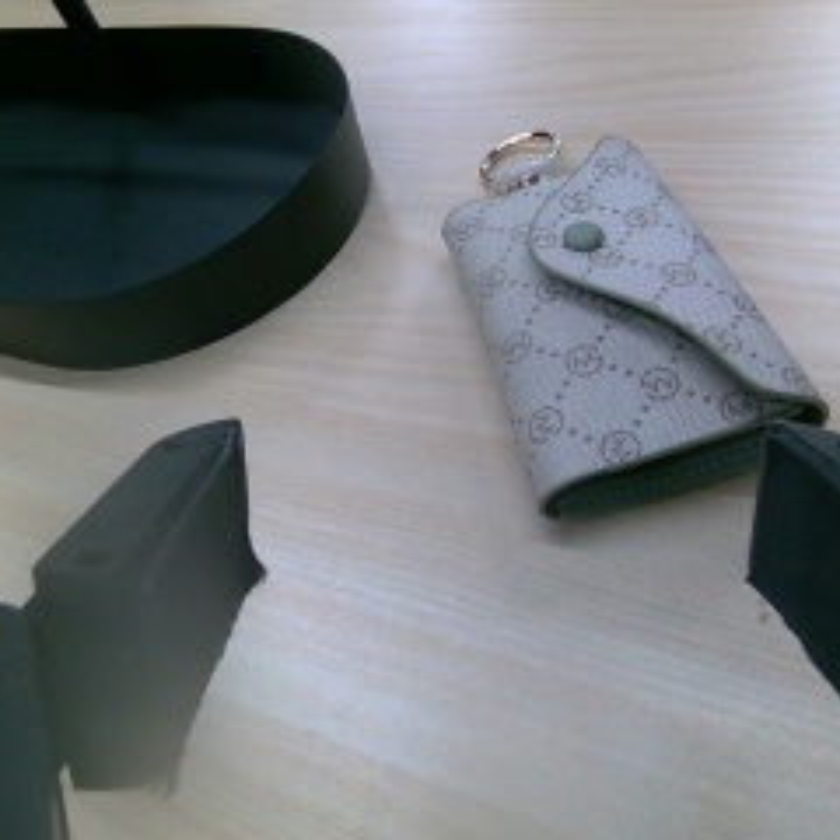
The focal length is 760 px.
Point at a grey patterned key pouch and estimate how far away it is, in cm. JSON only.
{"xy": [649, 369], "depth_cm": 17.2}
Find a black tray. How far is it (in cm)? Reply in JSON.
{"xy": [54, 197], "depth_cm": 30.5}
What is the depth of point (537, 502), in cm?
16.9
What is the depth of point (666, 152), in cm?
25.1
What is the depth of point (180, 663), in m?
0.078
